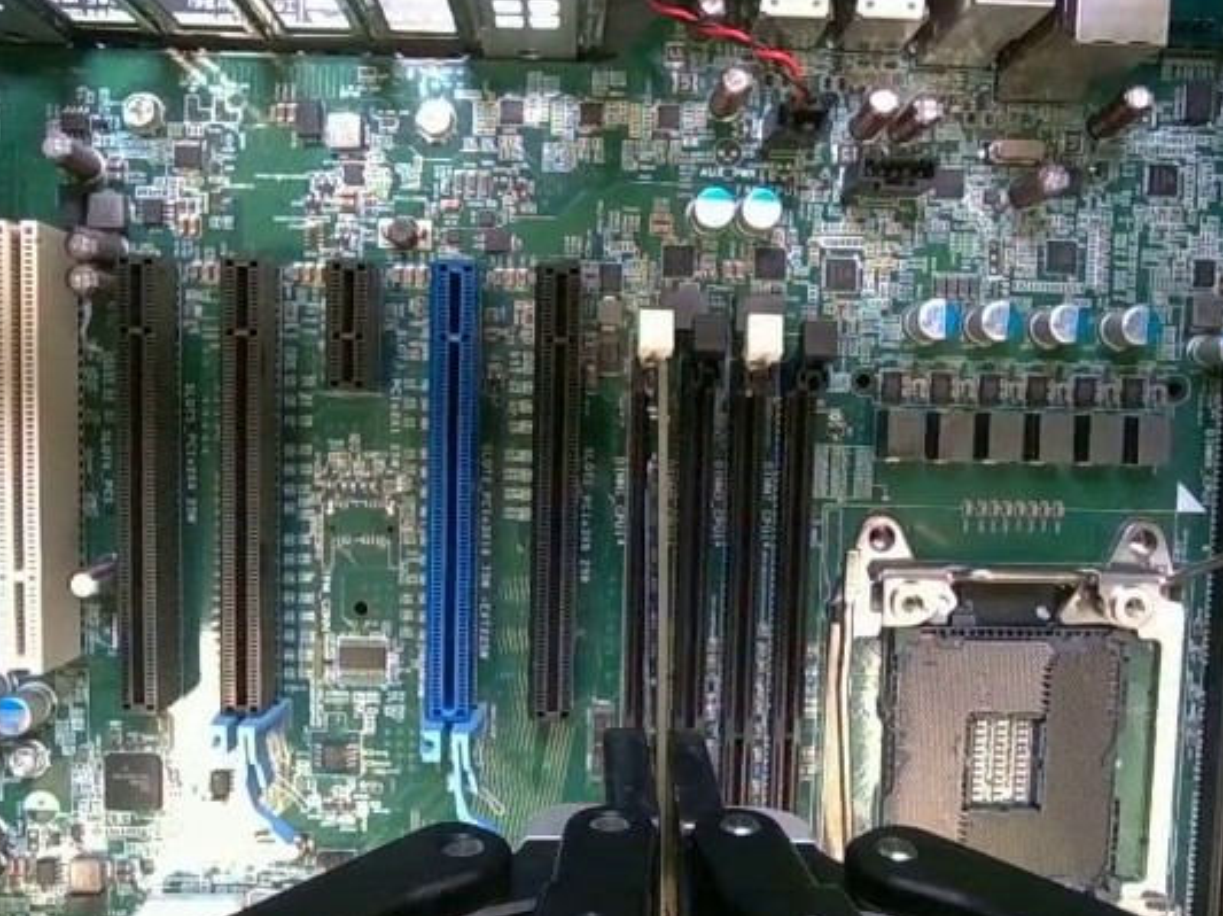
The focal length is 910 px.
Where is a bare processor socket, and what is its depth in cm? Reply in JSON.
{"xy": [1003, 747], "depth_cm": 18.9}
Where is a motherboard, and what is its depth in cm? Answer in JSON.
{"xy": [382, 540], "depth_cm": 18.6}
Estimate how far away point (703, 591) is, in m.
0.185
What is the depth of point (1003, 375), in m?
0.186
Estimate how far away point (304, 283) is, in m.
0.183
